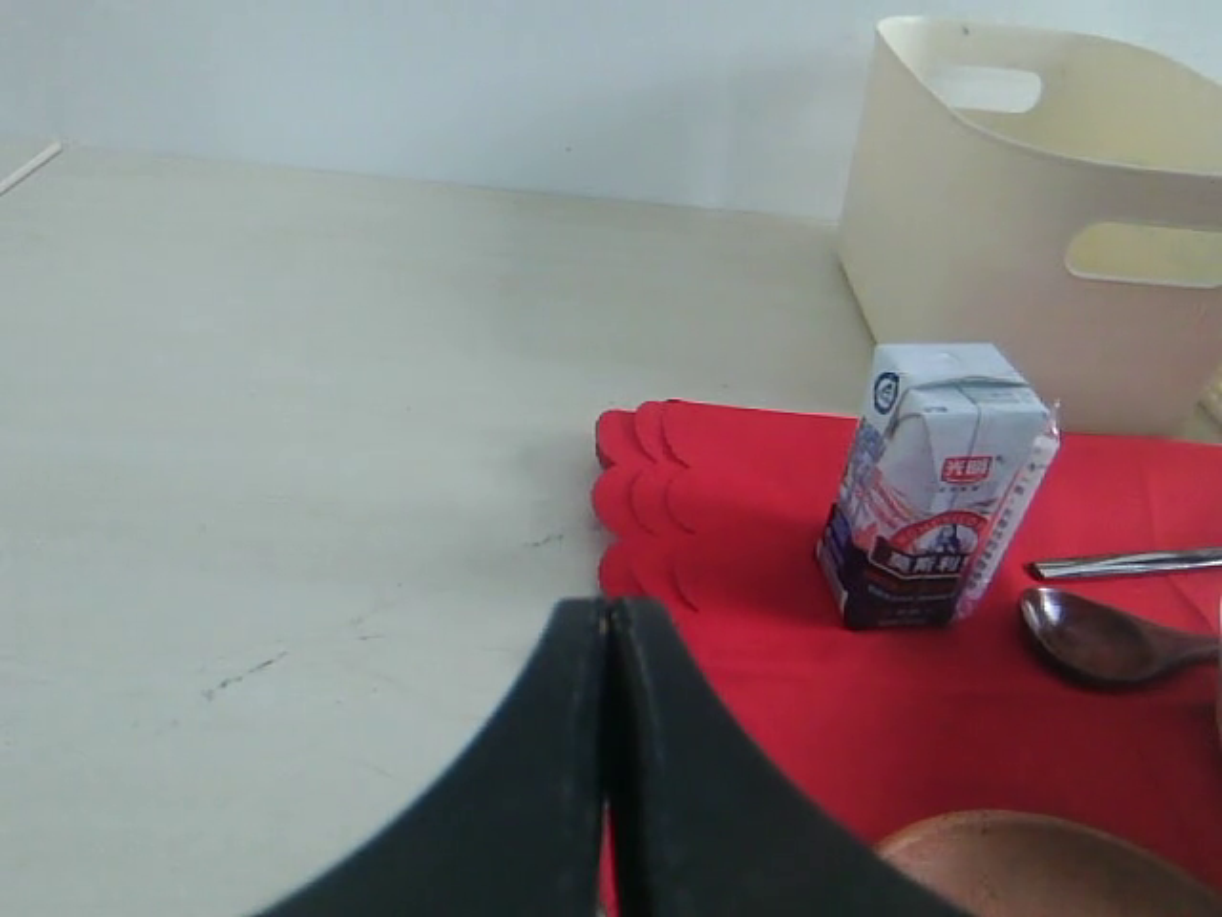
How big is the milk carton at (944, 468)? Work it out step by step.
Physical size ≈ 10.6 cm
Endpoints: (899, 625), (981, 345)
Size in the image = √((981 - 899)² + (625 - 345)²) = 292 px
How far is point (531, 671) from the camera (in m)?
0.095
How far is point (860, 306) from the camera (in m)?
0.576
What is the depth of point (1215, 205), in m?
0.381
